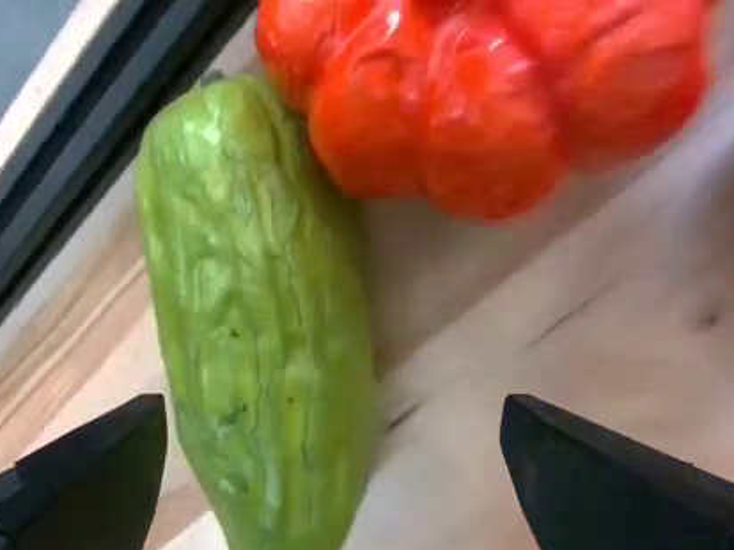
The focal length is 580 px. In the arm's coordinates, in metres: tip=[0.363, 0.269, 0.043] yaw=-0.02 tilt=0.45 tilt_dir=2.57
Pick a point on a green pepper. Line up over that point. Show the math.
Green pepper: at (256, 400)
Spot straight below the gripper: (362, 407)
Gap right in the picture ~ -0.018 m
Gap up in the picture ~ 0.004 m
Picture right, in the arm's axes = (cos(yaw), sin(yaw)) = (cos(-0.02), sin(-0.02)) = (1.000, -0.020)
Picture up, in the arm's axes = (-sin(yaw), cos(yaw)) = (0.020, 1.000)
Move = gap right * picture right + gap up * picture up = -0.018 * (1.000, -0.020) + 0.004 * (0.020, 1.000) = (-0.018, 0.004) m
New position = tip + move = (0.363, 0.269) + (-0.018, 0.004) = (0.345, 0.273) m
Distance to move = sqrt((-0.018)**2 + 0.004**2) = 0.018 m
Lined up to begin with (within 0.02 m)? 0.018 < 0.02, so yes
